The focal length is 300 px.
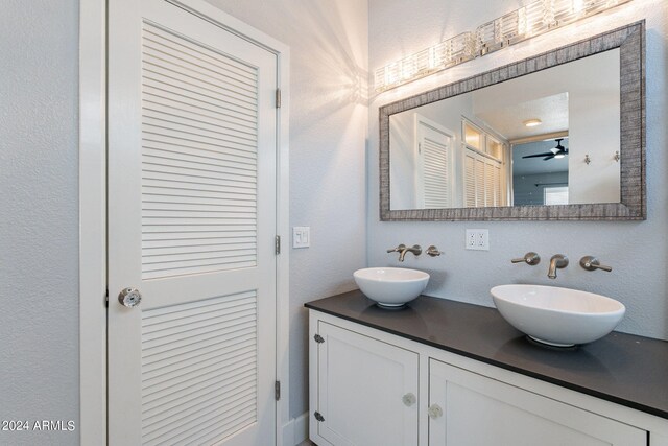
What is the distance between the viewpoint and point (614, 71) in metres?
1.15

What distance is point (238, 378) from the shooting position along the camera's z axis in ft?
4.52

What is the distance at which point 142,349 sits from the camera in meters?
1.11

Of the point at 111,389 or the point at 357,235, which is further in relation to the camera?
the point at 357,235

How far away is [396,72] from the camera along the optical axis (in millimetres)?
1868

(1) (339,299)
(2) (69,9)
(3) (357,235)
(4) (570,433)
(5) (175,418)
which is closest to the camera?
(4) (570,433)

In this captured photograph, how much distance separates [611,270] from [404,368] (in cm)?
84

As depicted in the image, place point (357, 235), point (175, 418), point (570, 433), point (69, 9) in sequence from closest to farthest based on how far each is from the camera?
1. point (570, 433)
2. point (69, 9)
3. point (175, 418)
4. point (357, 235)

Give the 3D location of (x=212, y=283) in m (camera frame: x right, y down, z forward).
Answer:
(-0.53, 0.26, 1.29)

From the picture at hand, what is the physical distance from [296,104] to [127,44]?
0.77 m

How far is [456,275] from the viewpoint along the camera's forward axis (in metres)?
1.60

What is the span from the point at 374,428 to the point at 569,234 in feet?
3.80

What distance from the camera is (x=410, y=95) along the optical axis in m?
1.82

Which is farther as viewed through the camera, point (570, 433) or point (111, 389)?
point (111, 389)

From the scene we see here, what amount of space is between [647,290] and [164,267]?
1.82 meters

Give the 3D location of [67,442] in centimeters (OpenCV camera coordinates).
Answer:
(-85, 70, 95)

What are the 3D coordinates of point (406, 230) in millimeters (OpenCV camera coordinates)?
(446, 45, 1831)

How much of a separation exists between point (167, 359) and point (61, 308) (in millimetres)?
410

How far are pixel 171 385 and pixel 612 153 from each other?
6.40ft

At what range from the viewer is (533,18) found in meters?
1.33

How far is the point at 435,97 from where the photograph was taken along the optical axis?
5.54ft

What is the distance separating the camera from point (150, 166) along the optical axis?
1.13 metres

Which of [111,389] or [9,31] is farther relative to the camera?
[111,389]
